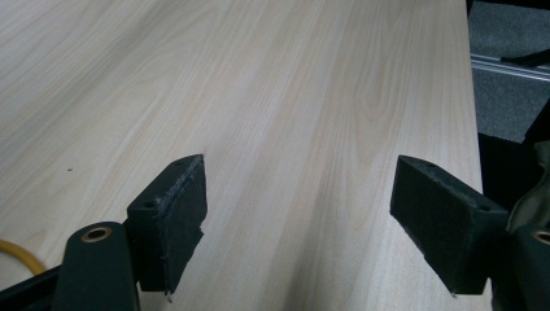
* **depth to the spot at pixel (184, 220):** 81 mm
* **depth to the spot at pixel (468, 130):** 191 mm
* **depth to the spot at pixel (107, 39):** 256 mm
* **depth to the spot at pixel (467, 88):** 212 mm
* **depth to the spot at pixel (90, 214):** 164 mm
